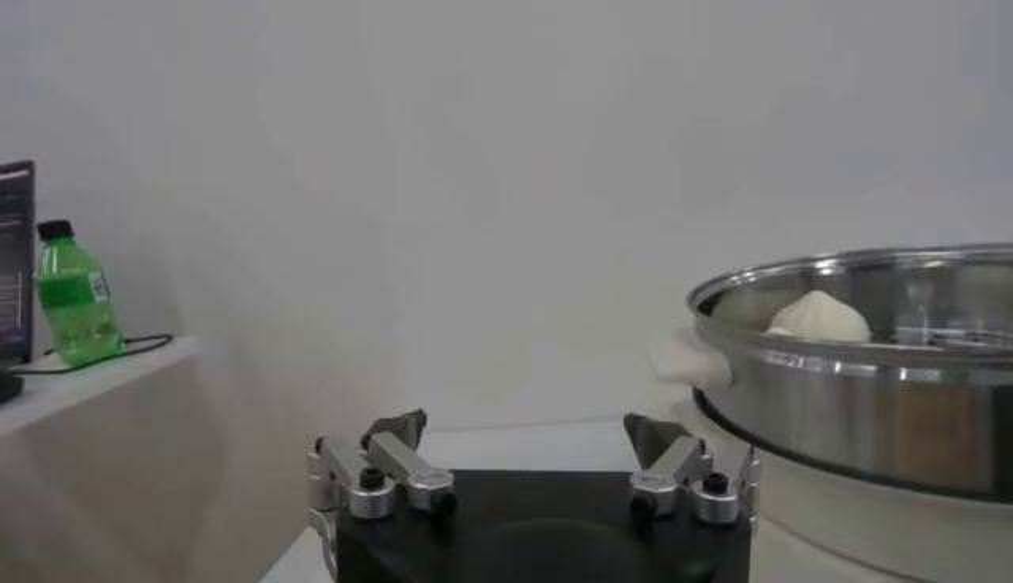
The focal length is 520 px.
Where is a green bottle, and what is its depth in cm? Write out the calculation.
Pixel: (73, 295)
Endpoints: (50, 220), (94, 359)
Apparent size = sqrt((94 - 50)^2 + (359 - 220)^2) = 146 px
Real size ≈ 16.6 cm
Distance from the camera = focal length * real size / apparent size = 520 * 16.6 / 146 = 59.1 cm
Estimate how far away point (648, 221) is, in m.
0.651
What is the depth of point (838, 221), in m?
0.610
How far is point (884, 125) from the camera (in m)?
0.580
